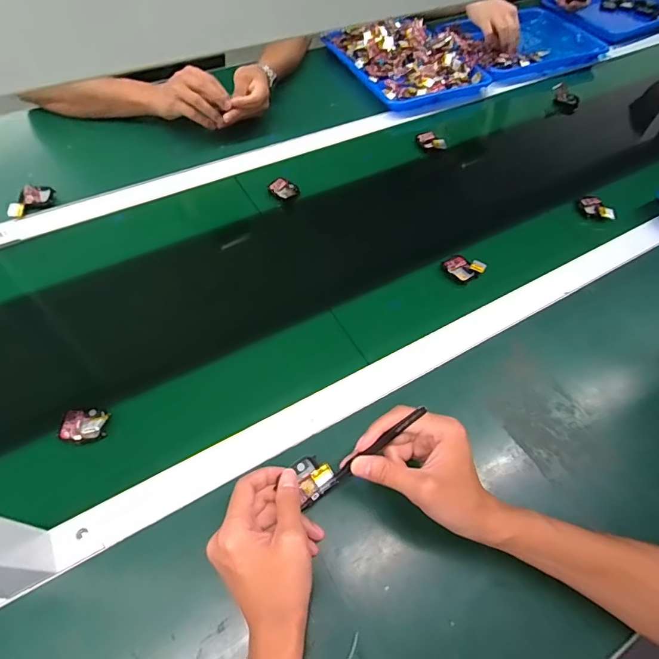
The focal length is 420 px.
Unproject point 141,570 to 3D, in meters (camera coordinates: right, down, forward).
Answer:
(-0.168, 0.215, 0.376)

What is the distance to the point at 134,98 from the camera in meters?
0.712

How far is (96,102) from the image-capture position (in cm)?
72.6

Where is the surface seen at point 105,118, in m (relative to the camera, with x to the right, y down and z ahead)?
(-0.396, -0.374, 0.746)

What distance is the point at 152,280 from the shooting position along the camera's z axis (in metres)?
0.837

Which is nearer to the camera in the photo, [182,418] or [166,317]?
[182,418]

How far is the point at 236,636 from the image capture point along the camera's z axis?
356 millimetres

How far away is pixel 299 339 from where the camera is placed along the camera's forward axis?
64.8 cm

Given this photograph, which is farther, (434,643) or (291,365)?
(291,365)

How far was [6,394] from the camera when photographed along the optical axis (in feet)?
2.260

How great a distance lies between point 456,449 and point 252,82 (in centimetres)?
67.9

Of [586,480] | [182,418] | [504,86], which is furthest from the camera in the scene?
[504,86]

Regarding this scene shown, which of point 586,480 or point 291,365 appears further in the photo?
point 291,365

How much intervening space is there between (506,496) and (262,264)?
619mm

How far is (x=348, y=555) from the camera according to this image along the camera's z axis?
15.30 inches

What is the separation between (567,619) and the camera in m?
0.383

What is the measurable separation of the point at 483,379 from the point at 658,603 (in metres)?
0.238

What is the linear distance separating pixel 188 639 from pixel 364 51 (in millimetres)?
1013

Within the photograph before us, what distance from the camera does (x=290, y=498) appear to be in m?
0.370

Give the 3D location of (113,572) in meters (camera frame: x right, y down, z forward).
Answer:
(-0.193, 0.216, 0.375)

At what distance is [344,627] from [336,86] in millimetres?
890

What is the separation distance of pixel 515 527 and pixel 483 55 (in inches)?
36.00

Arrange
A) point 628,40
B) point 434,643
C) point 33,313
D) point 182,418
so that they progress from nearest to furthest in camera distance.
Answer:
1. point 434,643
2. point 182,418
3. point 33,313
4. point 628,40
